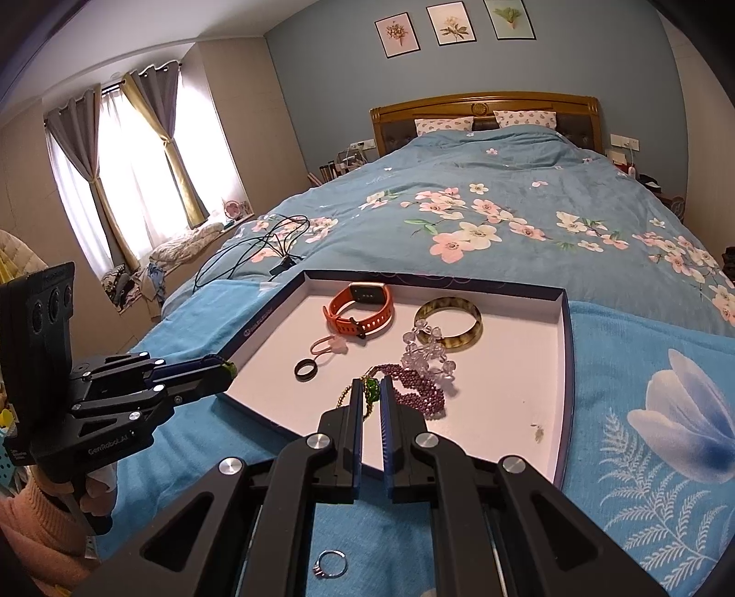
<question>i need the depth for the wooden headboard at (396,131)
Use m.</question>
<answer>1.89 m, roughly.</answer>
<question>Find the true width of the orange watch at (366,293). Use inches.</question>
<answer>roughly 3 in</answer>
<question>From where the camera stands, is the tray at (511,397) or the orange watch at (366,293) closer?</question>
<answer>The nearer one is the tray.</answer>
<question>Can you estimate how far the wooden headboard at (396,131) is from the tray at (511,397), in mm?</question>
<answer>Estimated: 2304 mm.</answer>
